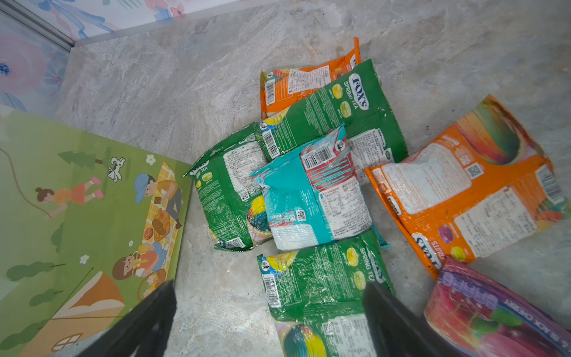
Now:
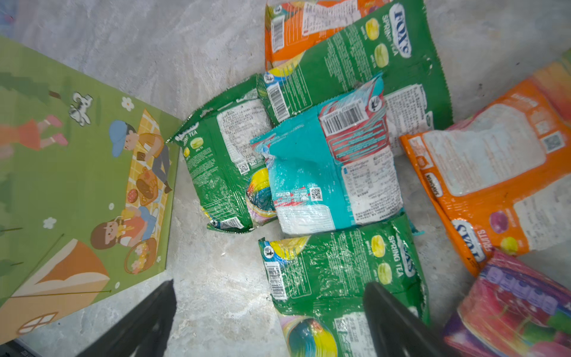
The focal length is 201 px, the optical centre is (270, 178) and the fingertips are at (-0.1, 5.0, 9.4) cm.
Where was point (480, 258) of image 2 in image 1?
[438, 266]
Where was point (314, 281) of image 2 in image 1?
[303, 289]
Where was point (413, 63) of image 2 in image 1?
[371, 113]
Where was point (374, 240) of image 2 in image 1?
[349, 252]
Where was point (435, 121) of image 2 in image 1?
[394, 155]
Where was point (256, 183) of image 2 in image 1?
[254, 208]
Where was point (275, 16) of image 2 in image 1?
[268, 80]
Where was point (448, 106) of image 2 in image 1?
[403, 143]
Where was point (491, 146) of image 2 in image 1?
[430, 175]
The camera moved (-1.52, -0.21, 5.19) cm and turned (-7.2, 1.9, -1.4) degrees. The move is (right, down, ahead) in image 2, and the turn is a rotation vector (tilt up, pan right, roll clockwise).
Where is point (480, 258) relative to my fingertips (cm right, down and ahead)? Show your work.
Same point in image 1: (438, 266)
Lens distortion: small
With the camera's turn undone = (438, 266) rotated by (7.2, -1.9, 1.4) degrees = (418, 239)
Shift in x = 418 - 480 = -62 px
Pixels from centre = 418 - 270 = 148 px
Depth = (focal length * move right - pixels from centre * move ahead) / shift = (201 * (-1.52) - 148 * 5.19) / (-62) = (-305.52 - 768.12) / (-62) = -1073.64 / (-62) = 17.3 cm
Right of the camera ≈ 18.2 cm
Down from the camera ≈ 6.5 cm
Offset = (right, down, depth) - fingertips = (18.2, 6.5, 17.3) - (-0.1, 5.0, 9.4) = (18.3, 1.5, 7.9) cm
Between the fingers? no
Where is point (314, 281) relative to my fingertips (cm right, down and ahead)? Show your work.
Same point in image 1: (303, 289)
Lens distortion: small
With the camera's turn undone = (303, 289) rotated by (7.2, -1.9, 1.4) degrees = (292, 258)
Shift in y = 258 - 281 = -23 px
Pixels from centre = 258 - 178 = 80 px
Depth = (focal length * move down - pixels from centre * move ahead) / shift = (201 * (-0.21) - 80 * 5.19) / (-23) = (-42.21 - 415.2) / (-23) = -457.41 / (-23) = 19.9 cm
Right of the camera ≈ 4.4 cm
Down from the camera ≈ 9.6 cm
Offset = (right, down, depth) - fingertips = (4.4, 9.6, 19.9) - (-0.1, 5.0, 9.4) = (4.5, 4.6, 10.5) cm
Between the fingers? no
